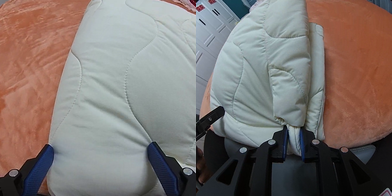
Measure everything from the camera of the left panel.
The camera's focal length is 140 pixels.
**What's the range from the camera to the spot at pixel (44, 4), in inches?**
17.2 in.

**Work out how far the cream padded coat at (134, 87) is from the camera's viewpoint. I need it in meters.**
It's roughly 0.121 m from the lens.

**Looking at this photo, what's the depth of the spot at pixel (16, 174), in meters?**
Approximately 0.063 m.

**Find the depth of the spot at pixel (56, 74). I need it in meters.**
Looks like 0.240 m.

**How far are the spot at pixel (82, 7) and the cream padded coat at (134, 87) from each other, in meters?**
Looks like 0.468 m.

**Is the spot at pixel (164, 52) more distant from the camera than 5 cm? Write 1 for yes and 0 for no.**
1

